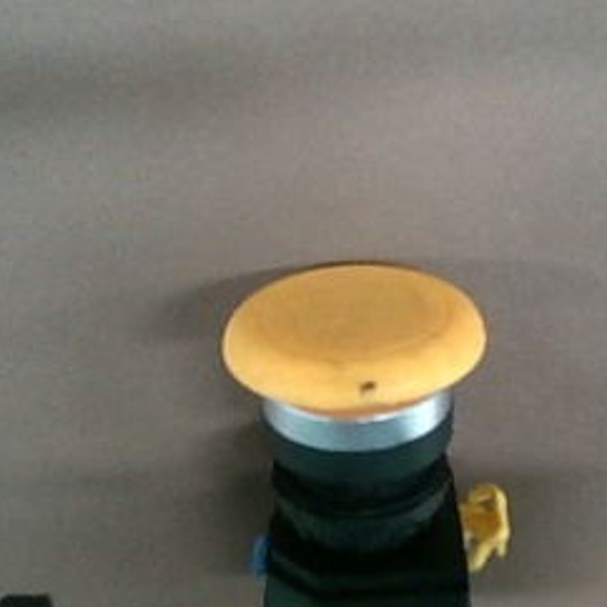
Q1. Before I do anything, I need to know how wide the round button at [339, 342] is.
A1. Around 0.037 meters.

